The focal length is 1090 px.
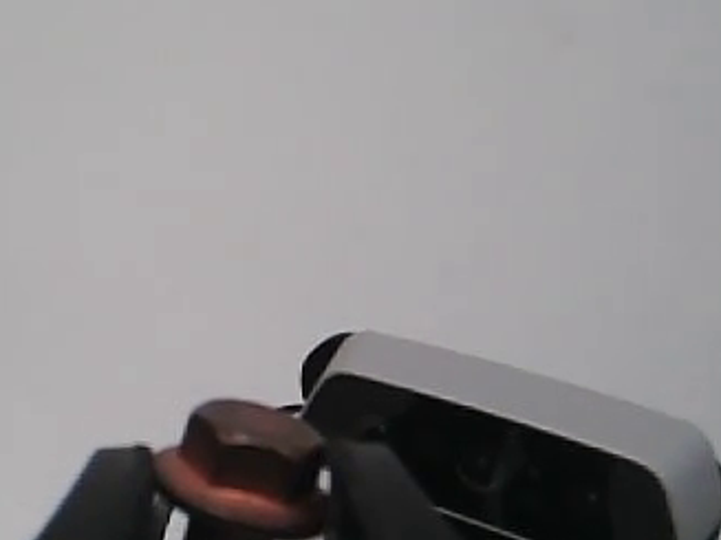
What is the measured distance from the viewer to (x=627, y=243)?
0.732m

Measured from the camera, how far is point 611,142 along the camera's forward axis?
72.8 cm

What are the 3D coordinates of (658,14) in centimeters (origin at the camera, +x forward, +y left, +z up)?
(72.2, -18.8, 16.4)

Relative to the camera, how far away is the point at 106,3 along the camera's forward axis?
28.57 inches

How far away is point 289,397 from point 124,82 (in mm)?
244

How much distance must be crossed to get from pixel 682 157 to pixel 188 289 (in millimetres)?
332

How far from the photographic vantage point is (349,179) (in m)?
0.732

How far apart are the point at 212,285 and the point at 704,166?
32.6 cm

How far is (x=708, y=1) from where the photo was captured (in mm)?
720

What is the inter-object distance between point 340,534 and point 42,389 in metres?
0.679

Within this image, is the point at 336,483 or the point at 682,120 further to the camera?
the point at 682,120

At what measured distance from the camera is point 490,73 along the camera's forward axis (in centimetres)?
72.6

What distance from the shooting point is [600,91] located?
726 mm

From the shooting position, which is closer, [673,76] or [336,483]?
[336,483]

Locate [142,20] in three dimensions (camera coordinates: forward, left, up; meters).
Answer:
(0.726, 0.148, 0.170)

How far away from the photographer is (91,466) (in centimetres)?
10.8

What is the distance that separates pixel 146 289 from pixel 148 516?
64.8 centimetres

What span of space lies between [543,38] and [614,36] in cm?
4.4

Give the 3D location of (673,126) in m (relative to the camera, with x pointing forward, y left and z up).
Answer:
(0.726, -0.198, 0.092)

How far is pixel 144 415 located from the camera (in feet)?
2.438

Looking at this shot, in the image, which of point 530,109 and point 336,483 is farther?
point 530,109
